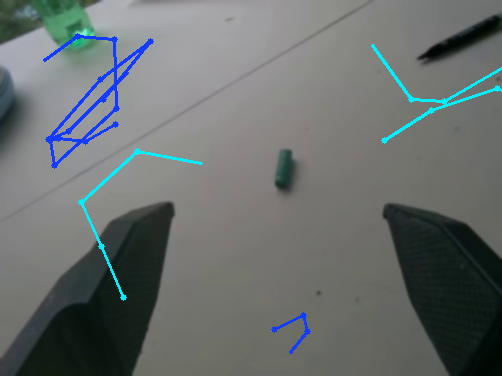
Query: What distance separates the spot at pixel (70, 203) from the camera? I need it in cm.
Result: 25.6 centimetres
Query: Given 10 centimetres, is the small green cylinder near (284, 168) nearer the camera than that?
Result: Nope
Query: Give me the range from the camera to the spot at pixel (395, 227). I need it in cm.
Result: 9.5 centimetres
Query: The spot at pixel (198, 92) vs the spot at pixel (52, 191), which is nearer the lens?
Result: The spot at pixel (52, 191)
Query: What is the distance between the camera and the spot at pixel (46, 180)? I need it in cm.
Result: 27.6 centimetres
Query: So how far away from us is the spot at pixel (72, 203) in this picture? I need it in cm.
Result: 25.5 centimetres
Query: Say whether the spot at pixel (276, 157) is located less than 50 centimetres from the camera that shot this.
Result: Yep
